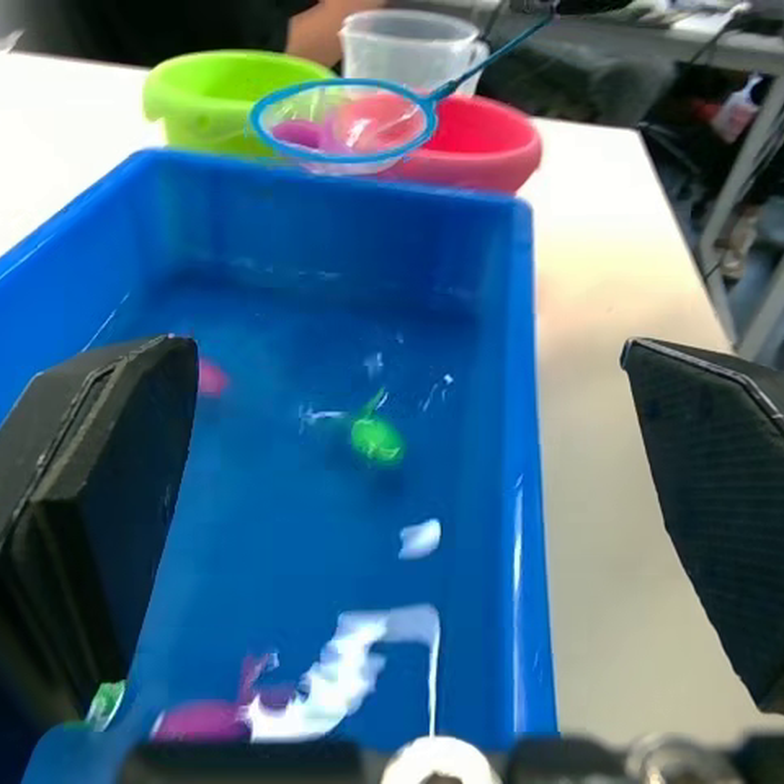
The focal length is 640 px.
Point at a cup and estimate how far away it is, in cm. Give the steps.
Location: (418, 49)
Endpoints: (341, 38), (479, 61)
Size in pixels = √((479 − 341)² + (61 − 38)²) = 140 px
True size ≈ 9.7 cm
Depth = focal length × true size ÷ size in pixels = 640 × 9.7 ÷ 140 = 44.3 cm
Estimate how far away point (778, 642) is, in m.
0.065
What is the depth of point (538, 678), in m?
0.133
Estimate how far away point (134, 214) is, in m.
0.304
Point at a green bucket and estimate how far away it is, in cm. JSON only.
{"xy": [198, 118], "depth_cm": 32.5}
